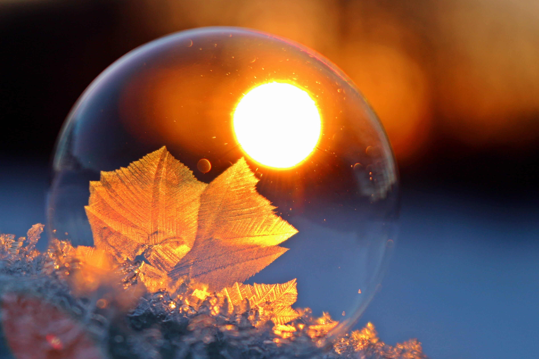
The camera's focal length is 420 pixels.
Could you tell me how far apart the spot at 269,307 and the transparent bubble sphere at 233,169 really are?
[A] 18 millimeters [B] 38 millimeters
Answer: [A]
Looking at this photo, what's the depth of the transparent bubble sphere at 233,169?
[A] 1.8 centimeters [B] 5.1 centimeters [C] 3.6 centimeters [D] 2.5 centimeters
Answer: [B]
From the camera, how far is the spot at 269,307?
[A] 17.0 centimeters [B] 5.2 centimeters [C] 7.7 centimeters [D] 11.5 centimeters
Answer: [B]
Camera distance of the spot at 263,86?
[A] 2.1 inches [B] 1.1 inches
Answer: [A]
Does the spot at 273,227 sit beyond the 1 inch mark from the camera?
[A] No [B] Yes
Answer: [B]
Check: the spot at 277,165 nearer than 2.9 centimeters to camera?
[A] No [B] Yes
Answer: [A]
